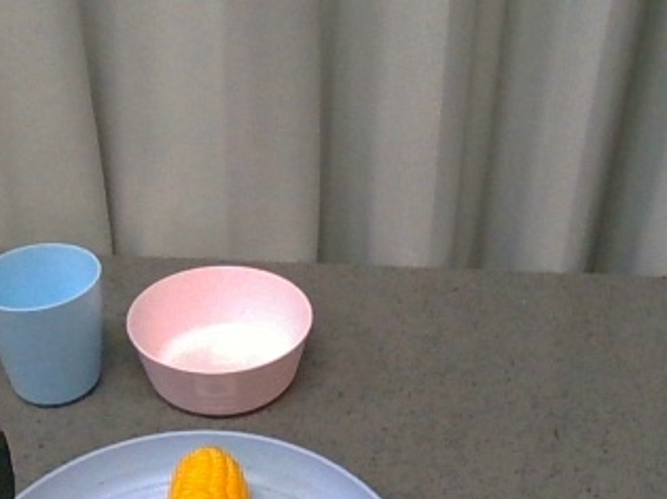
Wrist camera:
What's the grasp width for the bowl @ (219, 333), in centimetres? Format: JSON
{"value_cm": 11.3}
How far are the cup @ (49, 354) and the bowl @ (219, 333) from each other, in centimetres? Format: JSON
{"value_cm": 13.1}
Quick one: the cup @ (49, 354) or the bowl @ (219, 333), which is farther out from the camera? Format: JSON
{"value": "bowl"}
